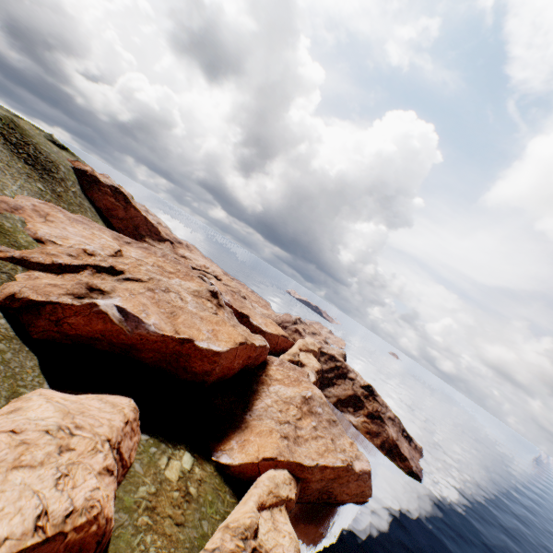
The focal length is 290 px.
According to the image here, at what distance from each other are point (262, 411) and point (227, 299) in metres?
30.3

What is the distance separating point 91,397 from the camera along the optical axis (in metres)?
25.3

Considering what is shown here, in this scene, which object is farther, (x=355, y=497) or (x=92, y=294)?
(x=355, y=497)

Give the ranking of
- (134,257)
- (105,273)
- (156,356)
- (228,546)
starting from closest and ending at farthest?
(228,546)
(156,356)
(105,273)
(134,257)

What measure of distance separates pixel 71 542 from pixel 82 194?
208ft

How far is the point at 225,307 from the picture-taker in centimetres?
5952

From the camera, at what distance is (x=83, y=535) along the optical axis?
51.3ft

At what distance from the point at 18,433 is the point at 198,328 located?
2359 centimetres

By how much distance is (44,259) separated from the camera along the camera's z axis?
3344 centimetres

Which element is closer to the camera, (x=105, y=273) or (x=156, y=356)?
(x=156, y=356)

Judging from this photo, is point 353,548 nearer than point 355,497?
Yes

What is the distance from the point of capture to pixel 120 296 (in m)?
32.4

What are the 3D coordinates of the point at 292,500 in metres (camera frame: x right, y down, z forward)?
(1.74, 24.09, 31.39)

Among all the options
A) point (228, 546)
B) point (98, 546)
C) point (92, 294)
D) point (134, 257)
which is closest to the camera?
point (98, 546)

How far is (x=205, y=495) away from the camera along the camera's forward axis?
93.8 feet

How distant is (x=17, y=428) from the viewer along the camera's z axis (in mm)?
17983

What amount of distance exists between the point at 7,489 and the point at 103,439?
20.8 ft

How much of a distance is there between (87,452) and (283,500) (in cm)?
2104

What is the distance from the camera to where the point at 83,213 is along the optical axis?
184 ft

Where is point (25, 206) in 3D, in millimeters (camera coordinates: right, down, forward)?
(-33679, -9267, 39857)

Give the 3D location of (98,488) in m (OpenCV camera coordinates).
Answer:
(-10.57, 12.57, 17.45)

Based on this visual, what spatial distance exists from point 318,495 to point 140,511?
25.1 meters

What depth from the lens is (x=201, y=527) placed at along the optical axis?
25.6 metres
